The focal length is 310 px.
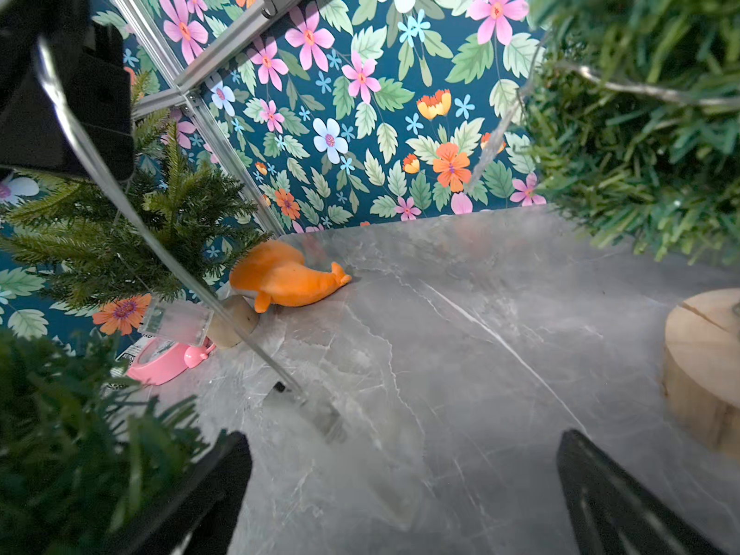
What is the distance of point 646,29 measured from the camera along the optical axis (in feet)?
0.237

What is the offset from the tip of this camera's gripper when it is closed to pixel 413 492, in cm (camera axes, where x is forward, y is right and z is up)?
(14.7, 2.6, -10.7)

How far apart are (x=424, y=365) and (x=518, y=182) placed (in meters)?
0.337

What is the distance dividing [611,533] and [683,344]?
0.186m

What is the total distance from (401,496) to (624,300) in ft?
0.862

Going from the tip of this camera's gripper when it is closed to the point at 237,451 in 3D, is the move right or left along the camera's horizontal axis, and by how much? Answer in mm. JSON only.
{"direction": "left", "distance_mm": 48}

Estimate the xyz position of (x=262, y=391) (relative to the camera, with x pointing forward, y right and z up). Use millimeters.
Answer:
(427, -138, -140)

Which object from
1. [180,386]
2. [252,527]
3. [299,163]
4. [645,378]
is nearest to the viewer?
[645,378]

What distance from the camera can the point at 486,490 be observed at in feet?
0.721

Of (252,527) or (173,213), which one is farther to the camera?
(173,213)

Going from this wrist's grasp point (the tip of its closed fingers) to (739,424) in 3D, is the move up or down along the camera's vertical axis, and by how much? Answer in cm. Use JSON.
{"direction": "down", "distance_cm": 2.6}

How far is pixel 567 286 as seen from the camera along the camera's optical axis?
32.8 centimetres

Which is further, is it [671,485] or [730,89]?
[671,485]

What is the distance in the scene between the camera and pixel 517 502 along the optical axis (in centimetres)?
20.6

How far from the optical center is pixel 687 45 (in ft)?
0.241

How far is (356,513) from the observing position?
251 mm

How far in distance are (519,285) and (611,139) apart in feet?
0.926

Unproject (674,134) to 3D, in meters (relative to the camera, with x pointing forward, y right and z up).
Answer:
(0.086, 0.093, 0.041)

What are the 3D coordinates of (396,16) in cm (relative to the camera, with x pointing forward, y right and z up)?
(44.6, 4.1, 35.7)

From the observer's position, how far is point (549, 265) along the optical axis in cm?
36.4

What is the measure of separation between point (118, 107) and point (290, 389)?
1.079 feet

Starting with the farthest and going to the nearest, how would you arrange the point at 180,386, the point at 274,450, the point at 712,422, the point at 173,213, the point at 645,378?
the point at 180,386, the point at 173,213, the point at 274,450, the point at 645,378, the point at 712,422

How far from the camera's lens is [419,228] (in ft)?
1.914

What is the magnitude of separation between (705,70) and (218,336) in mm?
590

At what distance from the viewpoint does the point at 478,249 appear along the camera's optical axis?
0.453 m

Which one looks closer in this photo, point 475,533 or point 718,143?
point 718,143

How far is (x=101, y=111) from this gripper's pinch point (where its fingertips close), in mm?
170
